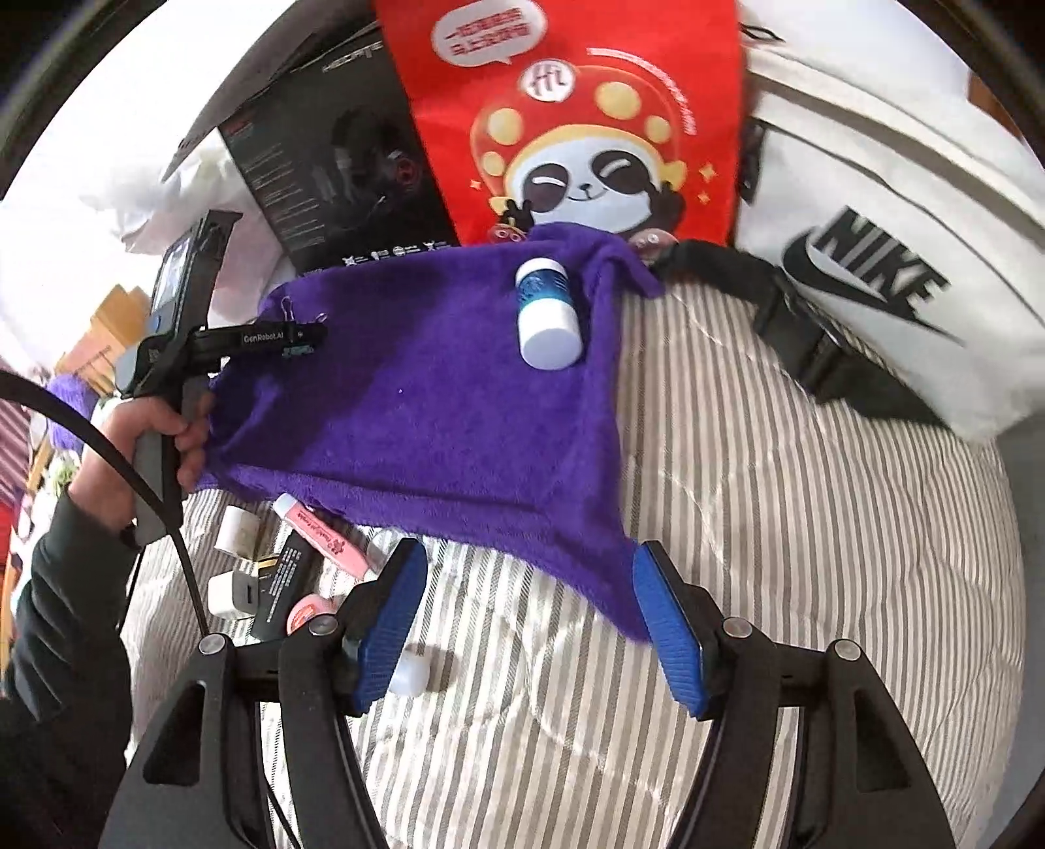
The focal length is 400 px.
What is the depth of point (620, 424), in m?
0.22
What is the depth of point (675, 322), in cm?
25.4
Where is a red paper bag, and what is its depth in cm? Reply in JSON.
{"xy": [600, 113], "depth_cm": 19.4}
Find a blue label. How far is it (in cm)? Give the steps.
Location: (539, 284)
Edge pixels: (516, 290), (568, 286)
Span in the image = sqrt((568 - 516)**2 + (290 - 286)**2) = 52 px
Real span ~ 3.3 cm
Distance from the camera = focal length * real span / span in the image = 400 * 3.3 / 52 = 25.4 cm
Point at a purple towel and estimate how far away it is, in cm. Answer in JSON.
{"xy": [418, 422], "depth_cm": 24.3}
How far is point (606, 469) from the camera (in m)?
0.17
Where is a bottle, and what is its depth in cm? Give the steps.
Location: (549, 331)
Edge pixels: (518, 316), (575, 311)
Span in the image = sqrt((575 - 518)**2 + (316 - 311)**2) = 57 px
Real span ~ 3.4 cm
Distance from the camera = focal length * real span / span in the image = 400 * 3.4 / 57 = 23.9 cm
